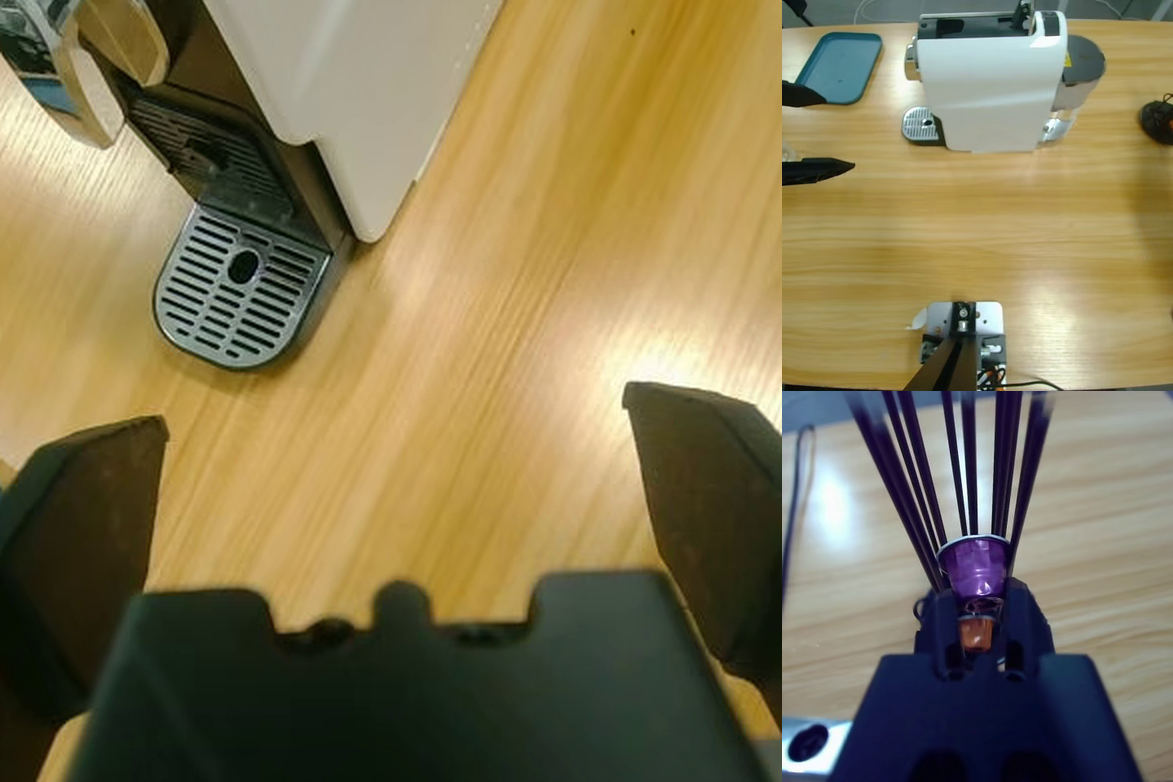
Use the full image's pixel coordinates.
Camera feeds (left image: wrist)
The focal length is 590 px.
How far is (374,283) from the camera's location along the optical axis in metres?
0.33

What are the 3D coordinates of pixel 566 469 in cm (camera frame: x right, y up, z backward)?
(8.7, -3.9, -29.0)

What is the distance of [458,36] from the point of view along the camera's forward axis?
316 millimetres

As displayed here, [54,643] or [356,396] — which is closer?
[54,643]

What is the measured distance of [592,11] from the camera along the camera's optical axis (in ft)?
1.15

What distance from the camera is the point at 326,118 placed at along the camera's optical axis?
0.776 feet

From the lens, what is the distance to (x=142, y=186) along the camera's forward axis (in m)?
0.37

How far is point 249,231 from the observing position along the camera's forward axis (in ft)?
1.06

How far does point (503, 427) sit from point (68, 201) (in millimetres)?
296

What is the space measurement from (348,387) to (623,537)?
0.16 meters

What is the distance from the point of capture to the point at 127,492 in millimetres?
104

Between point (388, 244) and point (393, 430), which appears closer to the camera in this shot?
point (393, 430)

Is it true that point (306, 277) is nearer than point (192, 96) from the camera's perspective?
No

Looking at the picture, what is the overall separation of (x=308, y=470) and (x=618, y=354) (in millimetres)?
169

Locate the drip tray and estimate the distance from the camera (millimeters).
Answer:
(240,291), 315 millimeters

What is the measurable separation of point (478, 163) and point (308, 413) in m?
0.17

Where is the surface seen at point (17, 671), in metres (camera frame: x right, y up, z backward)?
(-0.050, -0.037, -0.076)

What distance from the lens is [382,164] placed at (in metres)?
0.30
